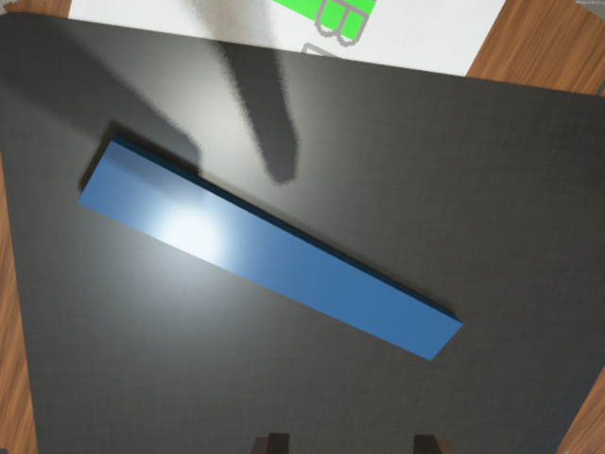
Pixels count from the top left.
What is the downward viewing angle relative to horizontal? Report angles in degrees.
Roughly 60 deg
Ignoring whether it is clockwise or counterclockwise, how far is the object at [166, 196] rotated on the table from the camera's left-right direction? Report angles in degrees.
Roughly 35 deg
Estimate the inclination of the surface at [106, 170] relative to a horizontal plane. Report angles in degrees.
Roughly 0 deg
